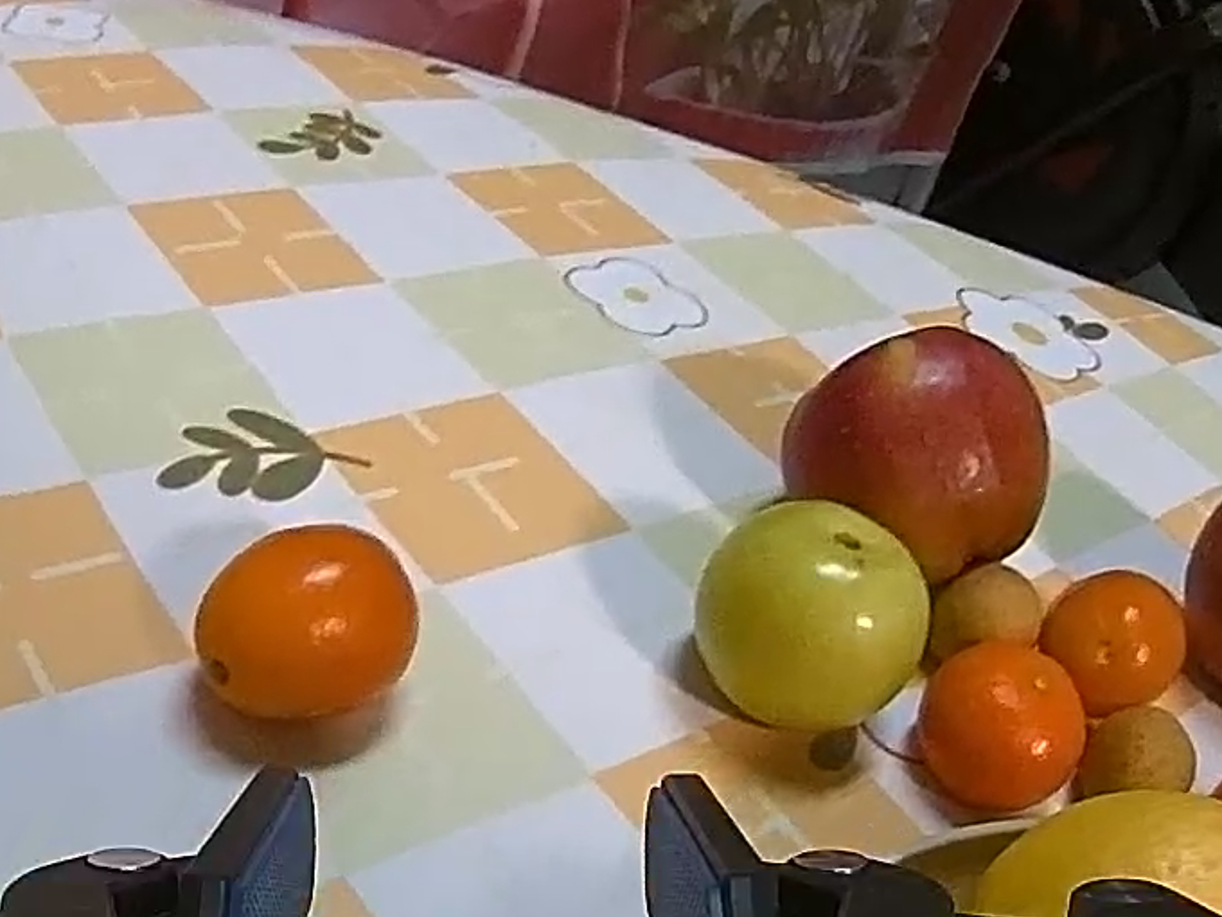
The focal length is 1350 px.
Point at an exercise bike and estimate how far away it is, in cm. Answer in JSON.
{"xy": [1104, 150], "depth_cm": 125.9}
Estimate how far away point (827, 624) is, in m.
0.247
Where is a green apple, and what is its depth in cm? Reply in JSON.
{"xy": [814, 605], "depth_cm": 24.7}
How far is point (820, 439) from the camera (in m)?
0.290
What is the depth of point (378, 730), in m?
0.244
